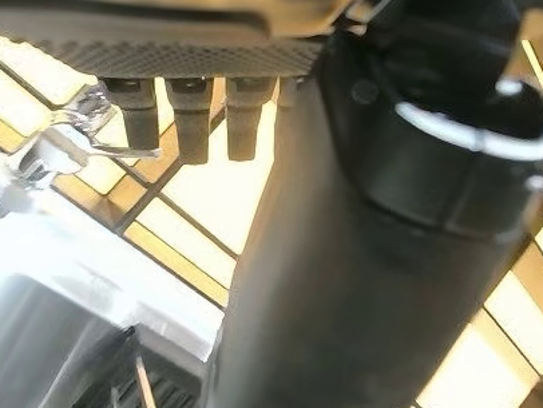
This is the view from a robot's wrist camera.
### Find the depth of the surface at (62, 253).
about 35.6 centimeters

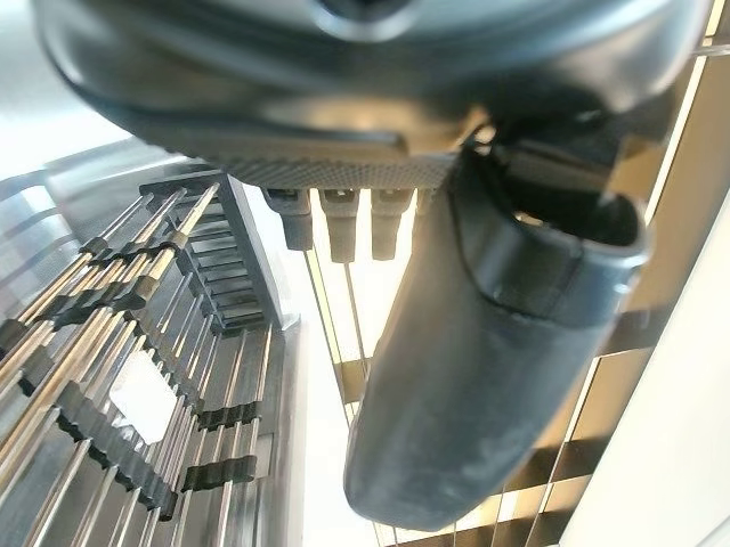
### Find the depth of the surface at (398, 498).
about 7.2 centimeters

